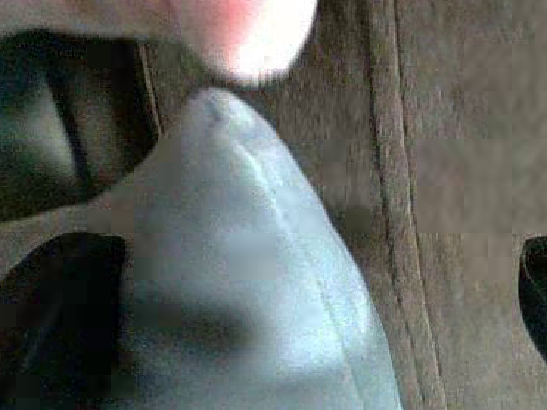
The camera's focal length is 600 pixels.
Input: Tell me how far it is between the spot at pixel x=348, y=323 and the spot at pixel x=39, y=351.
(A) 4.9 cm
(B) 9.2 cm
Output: (A)
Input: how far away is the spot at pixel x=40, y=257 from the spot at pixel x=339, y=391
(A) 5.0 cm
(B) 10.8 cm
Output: (A)
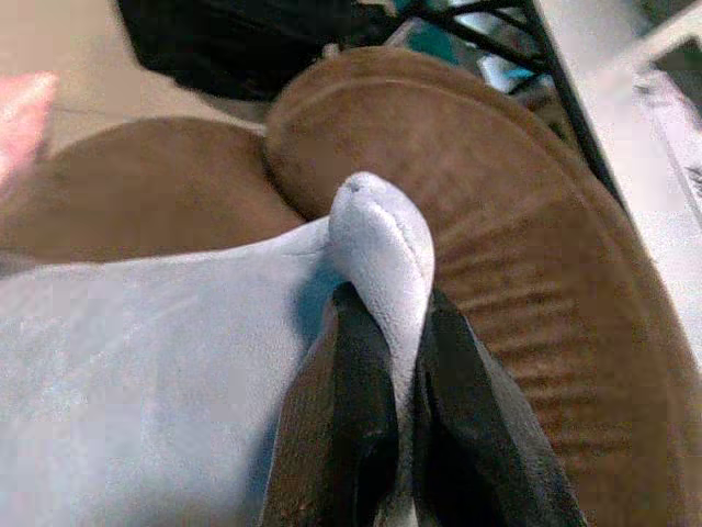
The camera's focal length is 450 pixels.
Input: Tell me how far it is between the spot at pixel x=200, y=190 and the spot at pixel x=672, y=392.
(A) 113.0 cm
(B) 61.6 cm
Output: (B)
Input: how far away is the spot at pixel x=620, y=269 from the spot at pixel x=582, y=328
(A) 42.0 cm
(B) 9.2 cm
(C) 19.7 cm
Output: (B)
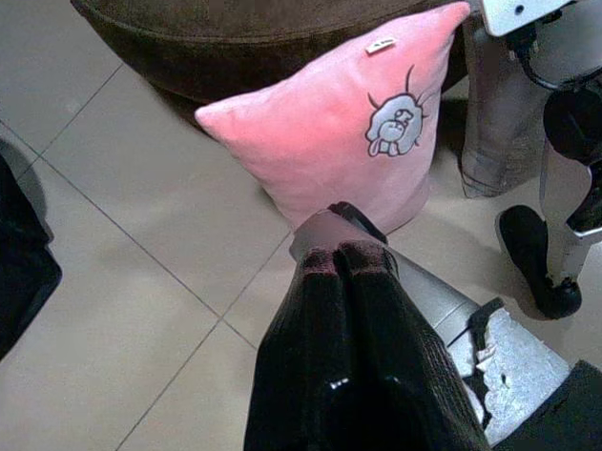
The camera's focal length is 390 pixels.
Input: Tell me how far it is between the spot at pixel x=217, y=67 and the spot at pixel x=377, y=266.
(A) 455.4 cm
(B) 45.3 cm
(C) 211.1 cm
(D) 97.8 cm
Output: (B)
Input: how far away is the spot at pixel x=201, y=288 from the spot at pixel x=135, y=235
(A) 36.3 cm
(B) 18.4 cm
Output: (B)
